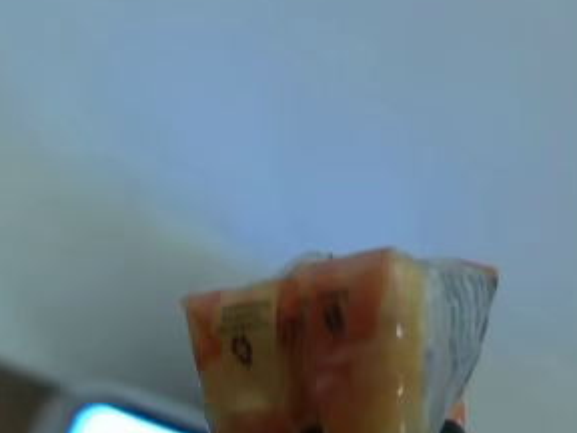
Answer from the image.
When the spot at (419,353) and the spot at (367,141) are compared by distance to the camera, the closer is the spot at (419,353).
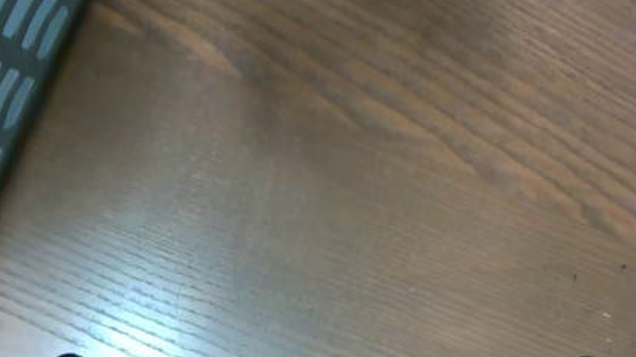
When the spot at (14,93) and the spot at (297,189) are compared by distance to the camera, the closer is the spot at (14,93).
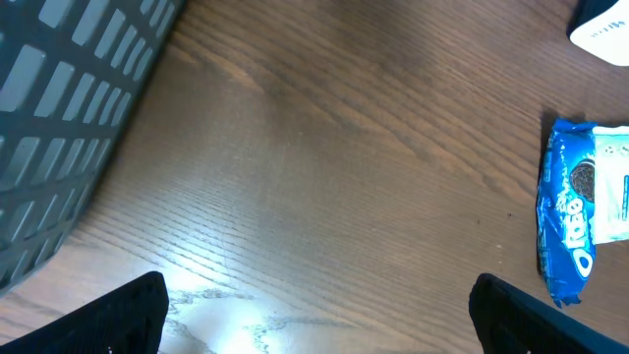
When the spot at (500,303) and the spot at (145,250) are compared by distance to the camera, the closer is the spot at (500,303).
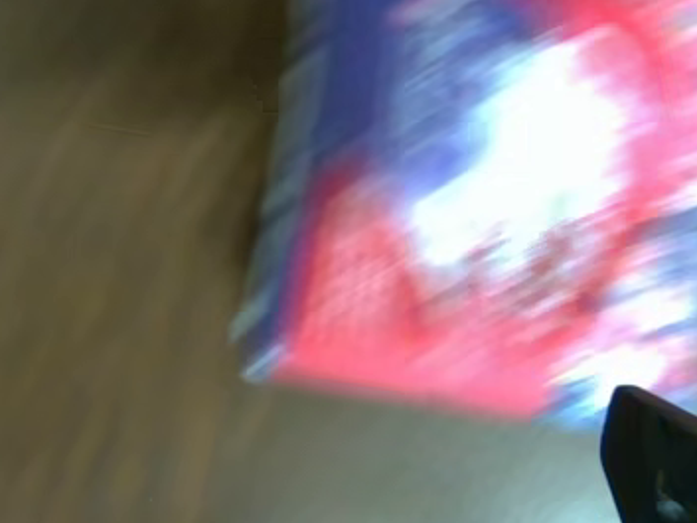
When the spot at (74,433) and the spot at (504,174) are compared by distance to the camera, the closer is the spot at (504,174).
